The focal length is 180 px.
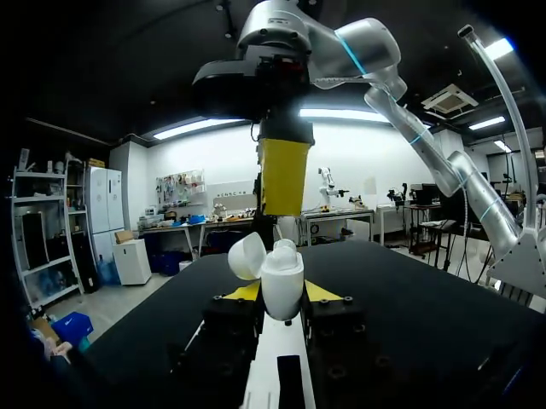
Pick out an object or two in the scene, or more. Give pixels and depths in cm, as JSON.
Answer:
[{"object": "case", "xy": [281, 280], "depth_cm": 8.6}]

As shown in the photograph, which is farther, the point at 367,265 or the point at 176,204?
the point at 176,204

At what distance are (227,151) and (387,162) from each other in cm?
313.7

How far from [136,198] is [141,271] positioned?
166.3 centimetres

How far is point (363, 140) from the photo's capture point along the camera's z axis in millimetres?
3095

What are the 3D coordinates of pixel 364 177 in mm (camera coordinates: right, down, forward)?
(1483, -693, 3101)

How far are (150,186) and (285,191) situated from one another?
13.365ft

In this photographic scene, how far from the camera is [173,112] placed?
2.503 metres

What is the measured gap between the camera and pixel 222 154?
3.045 metres

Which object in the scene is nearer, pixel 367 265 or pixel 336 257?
pixel 367 265

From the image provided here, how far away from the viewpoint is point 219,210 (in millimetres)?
2966

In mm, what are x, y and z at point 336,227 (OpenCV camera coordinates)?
(918, 225, 3154)

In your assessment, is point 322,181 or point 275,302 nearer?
point 275,302

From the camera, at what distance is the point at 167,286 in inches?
14.61

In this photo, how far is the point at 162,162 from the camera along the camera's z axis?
2.970m

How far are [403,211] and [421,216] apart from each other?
42.2cm

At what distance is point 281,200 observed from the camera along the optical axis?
0.089 meters

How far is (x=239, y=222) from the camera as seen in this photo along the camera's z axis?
8.265ft
